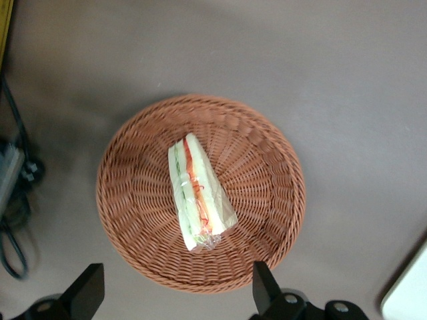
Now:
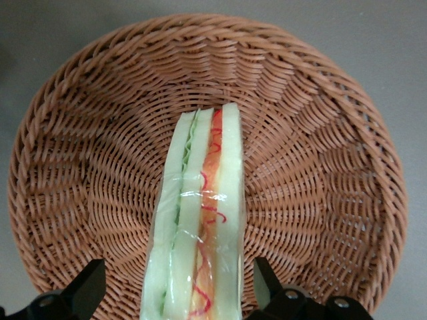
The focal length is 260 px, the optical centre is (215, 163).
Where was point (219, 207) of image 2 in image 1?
[199, 183]
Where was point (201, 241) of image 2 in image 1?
[197, 200]
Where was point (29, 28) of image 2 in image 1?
[75, 138]
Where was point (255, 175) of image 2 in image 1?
[219, 163]
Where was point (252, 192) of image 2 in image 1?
[221, 172]
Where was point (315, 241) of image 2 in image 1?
[268, 183]
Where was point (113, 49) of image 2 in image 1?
[125, 134]
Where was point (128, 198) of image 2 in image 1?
[160, 203]
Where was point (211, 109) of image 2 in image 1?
[182, 140]
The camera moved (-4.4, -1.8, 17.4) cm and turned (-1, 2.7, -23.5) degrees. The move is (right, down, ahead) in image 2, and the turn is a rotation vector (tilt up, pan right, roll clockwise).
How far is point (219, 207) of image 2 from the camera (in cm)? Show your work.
In image 1: (199, 183)
Lens distortion: small
With the camera's turn undone = (199, 183) rotated by (1, -2.7, 23.5) degrees = (181, 168)
Shift in y = 168 - 207 = -39 px
Pixels from centre = 168 - 163 = 5 px
Depth = (focal length * move down - pixels from centre * move ahead) / shift = (260 * (-1.8) - 5 * 17.4) / (-39) = (-468 - 87) / (-39) = -555 / (-39) = 14.2 cm
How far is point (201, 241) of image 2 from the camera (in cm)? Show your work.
In image 1: (197, 200)
Lens distortion: small
With the camera's turn undone = (197, 200) rotated by (1, -2.7, 23.5) degrees = (173, 183)
Shift in y = 183 - 241 = -58 px
Pixels from centre = 183 - 163 = 20 px
Depth = (focal length * move down - pixels from centre * move ahead) / shift = (260 * (-1.8) - 20 * 17.4) / (-58) = (-468 - 348) / (-58) = -816 / (-58) = 14.1 cm
